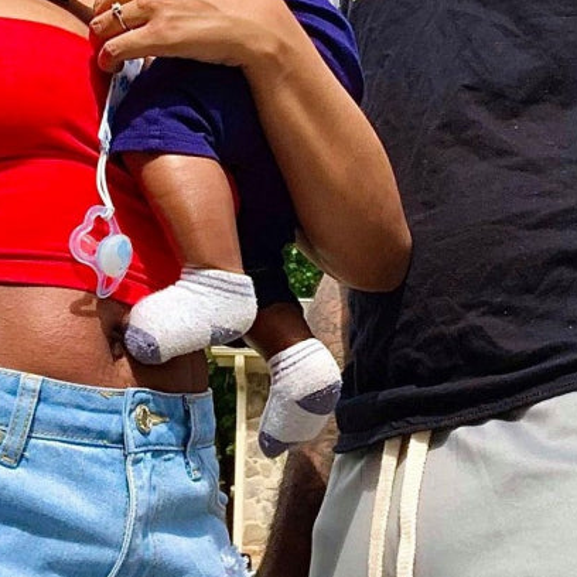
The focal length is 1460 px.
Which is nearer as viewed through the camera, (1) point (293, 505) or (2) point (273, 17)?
(2) point (273, 17)

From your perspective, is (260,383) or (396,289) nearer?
(396,289)

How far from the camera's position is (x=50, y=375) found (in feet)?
6.37

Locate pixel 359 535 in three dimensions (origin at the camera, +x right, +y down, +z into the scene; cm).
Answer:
(12, 41, 249)

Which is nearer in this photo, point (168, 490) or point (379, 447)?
point (168, 490)

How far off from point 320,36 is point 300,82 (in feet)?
0.98

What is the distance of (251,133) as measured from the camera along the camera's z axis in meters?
2.29

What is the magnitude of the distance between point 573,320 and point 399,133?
50cm

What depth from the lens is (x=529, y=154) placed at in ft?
7.62

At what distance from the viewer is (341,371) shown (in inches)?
116

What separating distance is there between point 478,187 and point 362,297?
0.35 metres

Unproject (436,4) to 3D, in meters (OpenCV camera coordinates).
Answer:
(0.26, -0.50, 2.55)

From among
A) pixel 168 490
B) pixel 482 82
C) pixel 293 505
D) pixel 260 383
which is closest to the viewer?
pixel 168 490

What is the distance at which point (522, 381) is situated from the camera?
2238 millimetres

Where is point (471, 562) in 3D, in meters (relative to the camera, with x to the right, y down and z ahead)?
(0.28, 0.41, 2.25)

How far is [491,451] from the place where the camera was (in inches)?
88.8

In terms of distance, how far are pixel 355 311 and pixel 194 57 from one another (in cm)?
68

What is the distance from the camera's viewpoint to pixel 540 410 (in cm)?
222

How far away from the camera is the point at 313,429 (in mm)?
2479

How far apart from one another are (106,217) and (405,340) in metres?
0.61

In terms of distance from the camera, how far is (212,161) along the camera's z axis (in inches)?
86.9

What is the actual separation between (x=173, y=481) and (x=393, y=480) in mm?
489

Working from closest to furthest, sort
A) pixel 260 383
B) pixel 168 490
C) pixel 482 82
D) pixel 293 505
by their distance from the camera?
pixel 168 490
pixel 482 82
pixel 293 505
pixel 260 383
